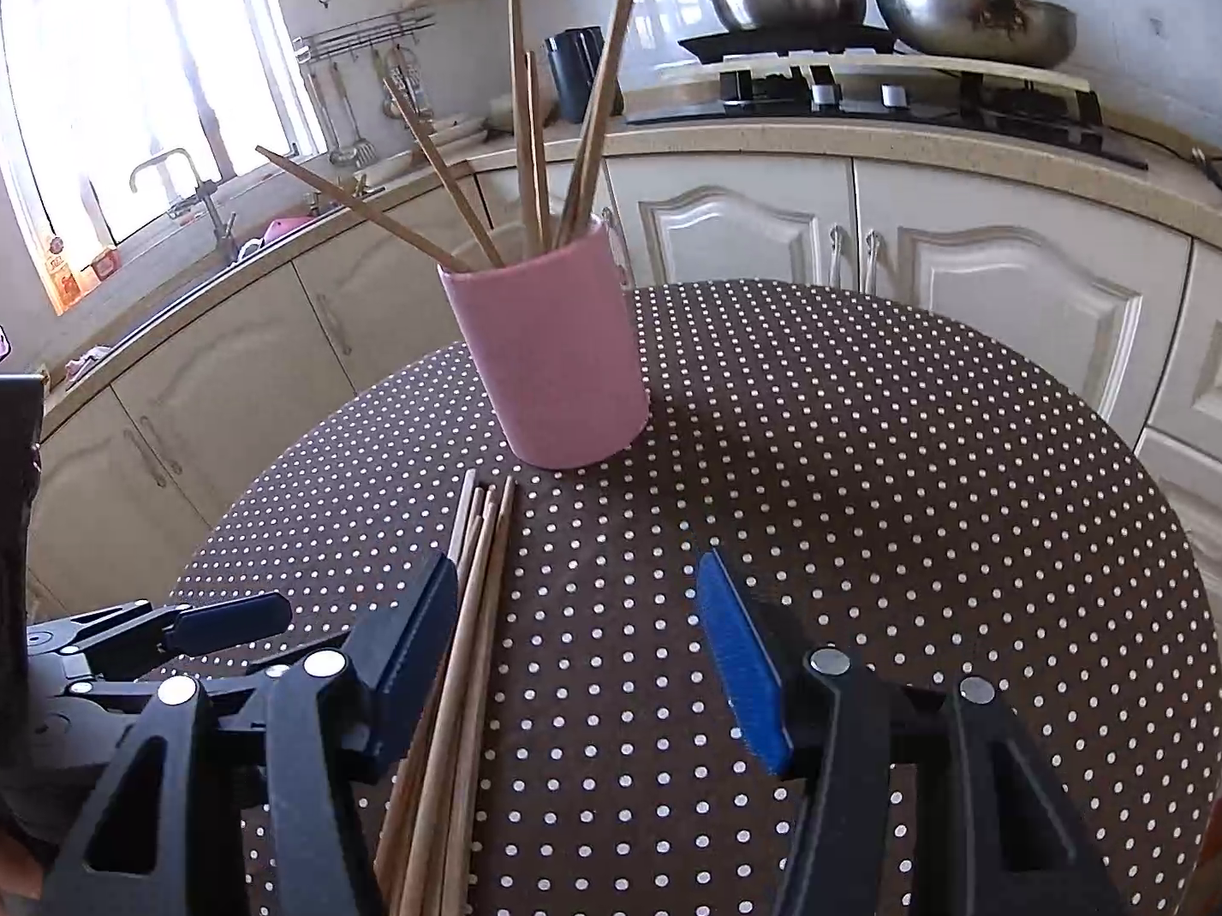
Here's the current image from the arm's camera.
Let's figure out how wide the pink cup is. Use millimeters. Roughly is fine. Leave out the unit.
76

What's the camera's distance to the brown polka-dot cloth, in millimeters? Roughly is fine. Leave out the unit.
200

